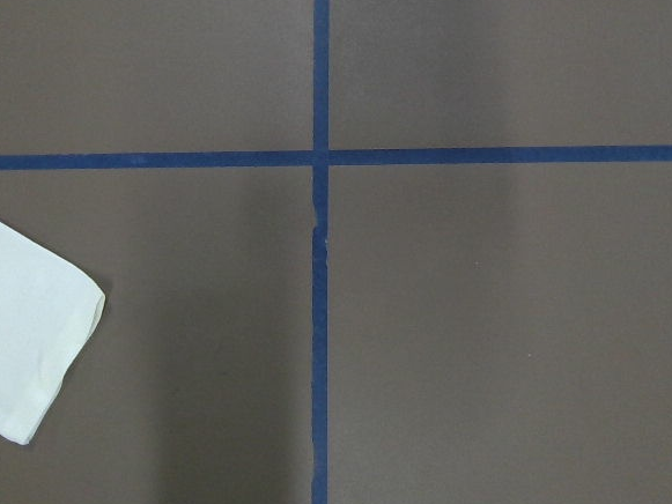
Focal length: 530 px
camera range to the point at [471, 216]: 34.1 centimeters.
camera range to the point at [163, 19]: 35.4 centimeters.
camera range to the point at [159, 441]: 34.3 centimeters.
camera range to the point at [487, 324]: 33.8 centimeters.
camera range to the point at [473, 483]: 33.5 centimeters.
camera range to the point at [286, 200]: 34.6 centimeters.
